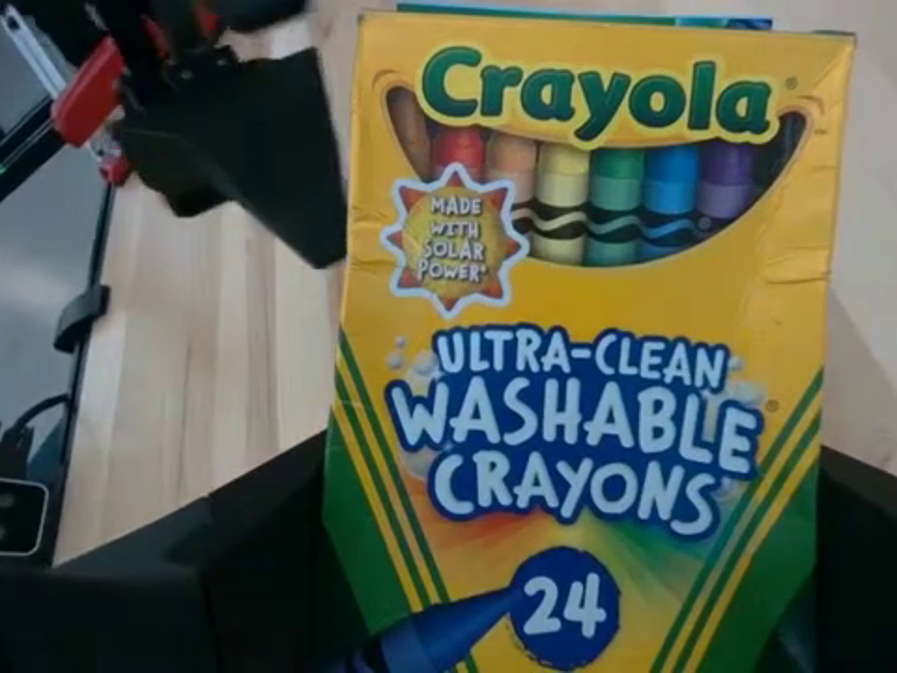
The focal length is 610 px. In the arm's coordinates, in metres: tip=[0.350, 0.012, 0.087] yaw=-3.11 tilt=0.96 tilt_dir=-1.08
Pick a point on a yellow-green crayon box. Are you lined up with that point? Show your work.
Yellow-green crayon box: at (569, 507)
Where the gripper would land if lowered straight down: (545, 442)
Offset right in the picture ≈ 0.013 m
Offset up in the picture ≈ -0.016 m
Picture right, in the arm's axes = (cos(yaw), sin(yaw)) = (cos(-3.11), sin(-3.11)) = (-1.000, -0.032)
Picture up, in the arm's axes = (-sin(yaw), cos(yaw)) = (0.032, -1.000)
Move = offset right × picture right + offset up × picture up = 0.013 × (-1.000, -0.032) + (-0.016) × (0.032, -1.000) = (-0.014, 0.016) m
New position = tip + move = (0.350, 0.012) + (-0.014, 0.016) = (0.336, 0.028) m
Length of the move = √((-0.014)² + 0.016²) = 0.021 m
Lined up (within 0.02 m)? 0.021 ≥ 0.02, so no
